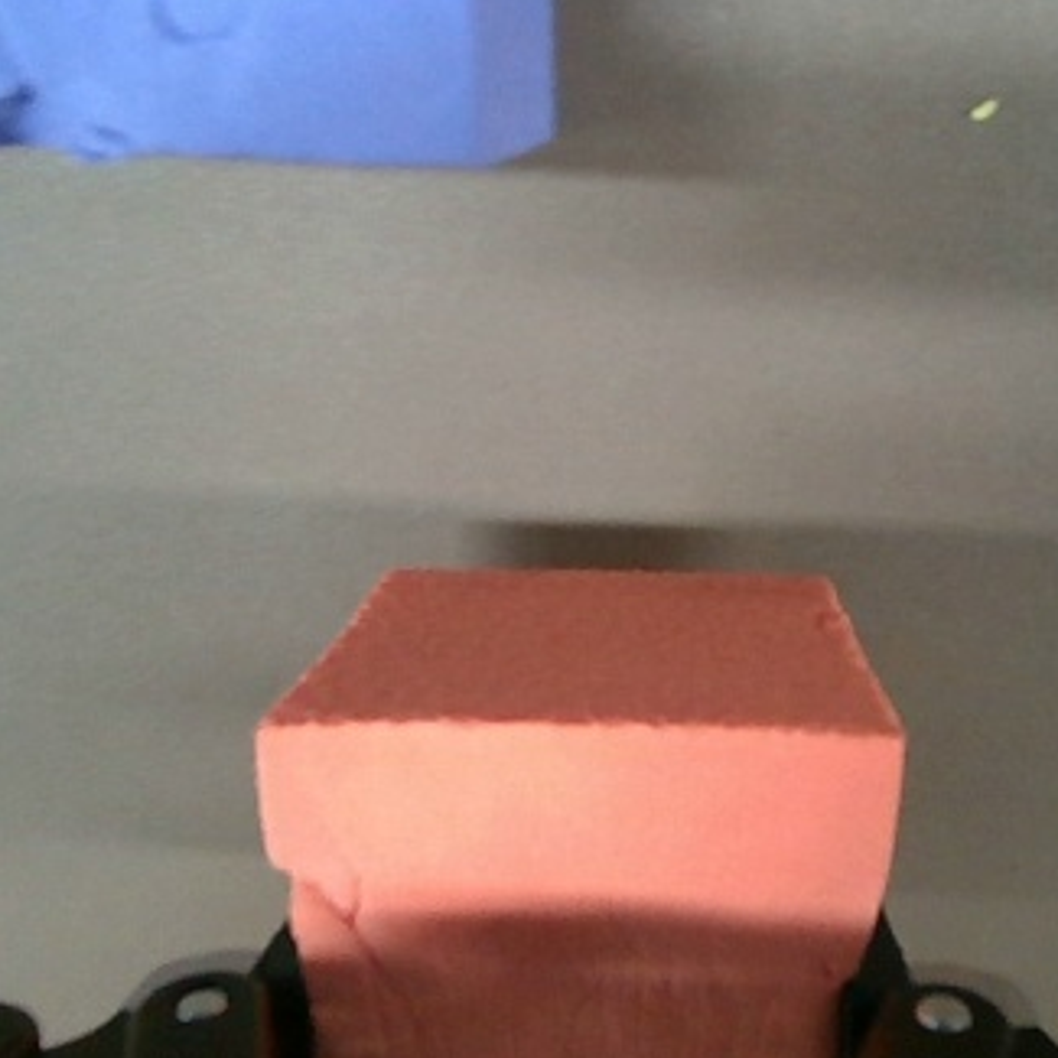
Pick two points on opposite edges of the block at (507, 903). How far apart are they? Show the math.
Real size: about 5.7 cm
Edge pixels: (294, 903), (877, 903)
Size in the image = 877 - 294 = 583 px
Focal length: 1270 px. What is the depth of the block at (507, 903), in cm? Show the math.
Distance = focal length * real size / size in the image = 1270 * 5.7 / 583 = 12.4 cm
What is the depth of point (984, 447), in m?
0.19
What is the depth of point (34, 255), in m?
0.19
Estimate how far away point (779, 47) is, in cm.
17.4
